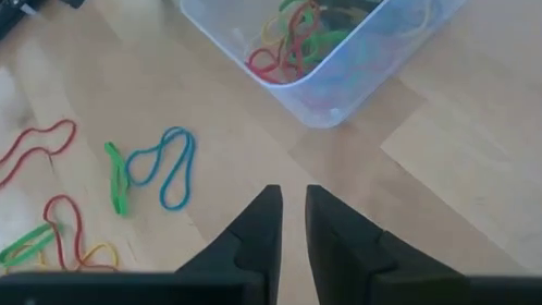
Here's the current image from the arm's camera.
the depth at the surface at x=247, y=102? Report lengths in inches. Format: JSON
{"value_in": 11.9}

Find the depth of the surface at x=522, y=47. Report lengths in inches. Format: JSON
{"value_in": 9.1}

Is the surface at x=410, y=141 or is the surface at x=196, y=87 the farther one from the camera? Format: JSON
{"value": "surface at x=196, y=87"}

